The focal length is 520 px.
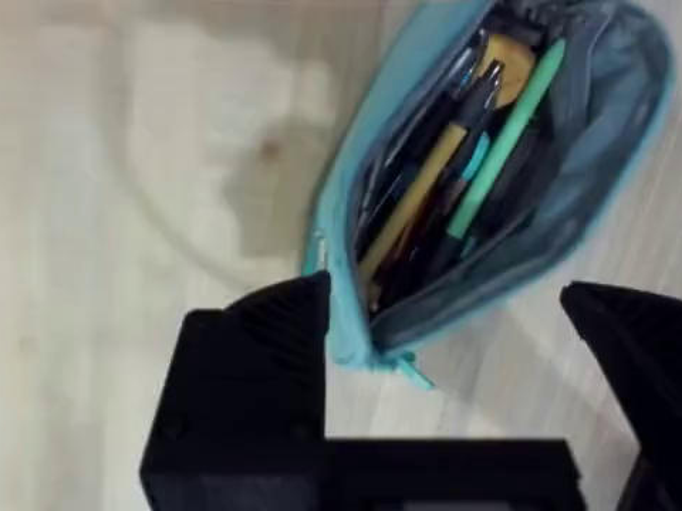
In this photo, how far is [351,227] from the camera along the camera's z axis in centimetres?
27.2

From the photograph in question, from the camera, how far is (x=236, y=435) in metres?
0.125

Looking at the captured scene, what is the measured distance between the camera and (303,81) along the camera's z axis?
298mm

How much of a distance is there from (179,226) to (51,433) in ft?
0.599

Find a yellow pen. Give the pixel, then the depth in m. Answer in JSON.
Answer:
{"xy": [428, 176], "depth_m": 0.270}

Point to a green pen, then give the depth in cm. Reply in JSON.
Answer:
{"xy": [506, 135], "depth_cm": 27.8}

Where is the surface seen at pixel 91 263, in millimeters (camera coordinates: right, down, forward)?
(-158, 5, 325)

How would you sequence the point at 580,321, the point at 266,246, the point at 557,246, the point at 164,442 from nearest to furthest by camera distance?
1. the point at 164,442
2. the point at 580,321
3. the point at 557,246
4. the point at 266,246

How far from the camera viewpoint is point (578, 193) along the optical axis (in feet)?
0.803

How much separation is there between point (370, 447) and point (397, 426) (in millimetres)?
271

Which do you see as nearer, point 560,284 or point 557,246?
point 557,246

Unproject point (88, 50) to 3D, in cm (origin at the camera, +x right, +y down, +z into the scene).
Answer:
(-14.0, -11.4, 28.7)

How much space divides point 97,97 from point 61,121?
0.086 ft

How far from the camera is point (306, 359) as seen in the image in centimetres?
15.5

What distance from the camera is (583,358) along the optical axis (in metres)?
0.357

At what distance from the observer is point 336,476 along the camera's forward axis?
10.8 centimetres

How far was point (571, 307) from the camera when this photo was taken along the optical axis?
196 mm

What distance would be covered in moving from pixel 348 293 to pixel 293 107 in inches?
4.64

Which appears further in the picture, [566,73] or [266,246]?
[266,246]
